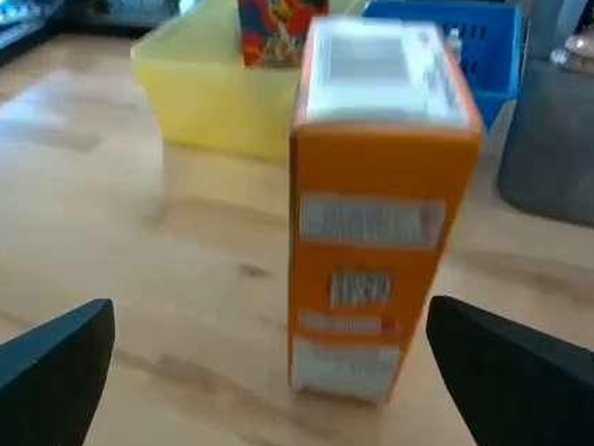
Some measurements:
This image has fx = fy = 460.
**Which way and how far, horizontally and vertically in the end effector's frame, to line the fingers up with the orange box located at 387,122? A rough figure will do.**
right: 21 mm / up: 46 mm

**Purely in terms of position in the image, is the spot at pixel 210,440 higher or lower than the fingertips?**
lower

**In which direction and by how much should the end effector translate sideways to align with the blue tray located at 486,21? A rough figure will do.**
right: 176 mm

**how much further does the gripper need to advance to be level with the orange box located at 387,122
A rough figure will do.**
around 6 mm

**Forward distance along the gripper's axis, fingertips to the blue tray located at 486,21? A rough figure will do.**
around 288 mm

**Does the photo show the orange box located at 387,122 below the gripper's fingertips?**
no

